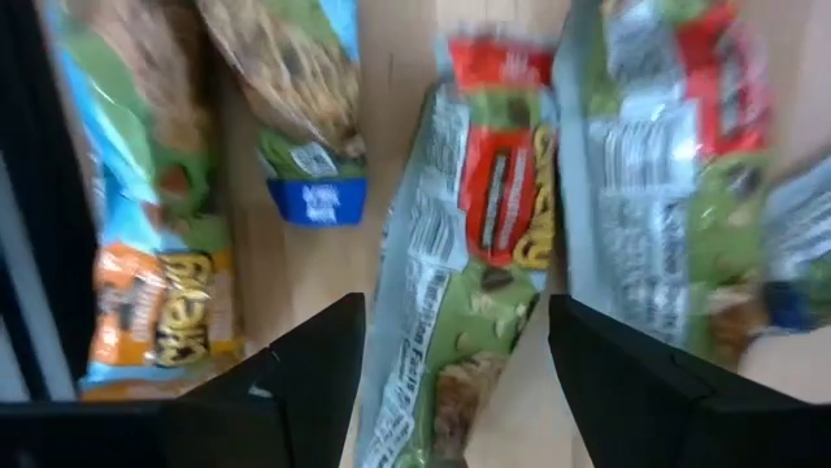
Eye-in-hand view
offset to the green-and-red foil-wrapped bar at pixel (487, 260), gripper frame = 0.2 inches to the right, 0.7 inches up, 0.4 inches back
